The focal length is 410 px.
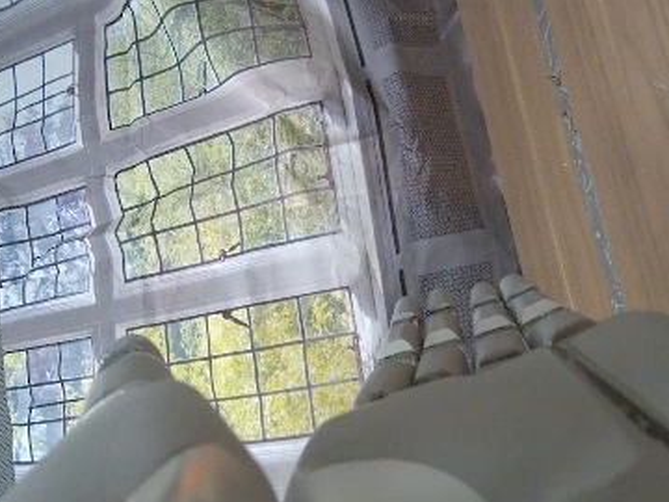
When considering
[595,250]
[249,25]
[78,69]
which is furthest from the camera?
[78,69]

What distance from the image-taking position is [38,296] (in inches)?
27.18

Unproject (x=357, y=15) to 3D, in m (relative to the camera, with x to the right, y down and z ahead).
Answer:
(0.035, -0.295, 0.590)

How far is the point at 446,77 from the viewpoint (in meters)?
0.58

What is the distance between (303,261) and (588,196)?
0.34 m

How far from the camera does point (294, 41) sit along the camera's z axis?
1.909 feet

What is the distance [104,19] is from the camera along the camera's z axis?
713 mm

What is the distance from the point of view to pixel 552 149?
0.33 metres

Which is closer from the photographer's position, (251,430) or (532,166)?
(532,166)

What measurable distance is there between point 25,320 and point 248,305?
0.40 meters

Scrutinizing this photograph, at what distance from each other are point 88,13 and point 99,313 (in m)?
0.45

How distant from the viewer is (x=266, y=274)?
54.9 centimetres

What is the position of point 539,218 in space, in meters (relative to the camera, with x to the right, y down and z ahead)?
(0.204, -0.029, 0.397)

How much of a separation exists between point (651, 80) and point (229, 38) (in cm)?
52.3

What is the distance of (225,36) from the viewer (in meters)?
0.59

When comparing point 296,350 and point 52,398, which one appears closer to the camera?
point 296,350

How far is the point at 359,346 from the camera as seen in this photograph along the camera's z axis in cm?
51.3

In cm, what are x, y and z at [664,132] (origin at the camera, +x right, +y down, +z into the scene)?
(15.2, -5.0, 18.3)

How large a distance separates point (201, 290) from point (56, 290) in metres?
0.27

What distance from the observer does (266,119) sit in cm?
56.9

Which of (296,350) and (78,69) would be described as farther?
(78,69)

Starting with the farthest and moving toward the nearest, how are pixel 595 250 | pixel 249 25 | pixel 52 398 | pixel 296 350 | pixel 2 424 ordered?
1. pixel 2 424
2. pixel 52 398
3. pixel 249 25
4. pixel 296 350
5. pixel 595 250

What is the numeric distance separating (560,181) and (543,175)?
0.04 meters
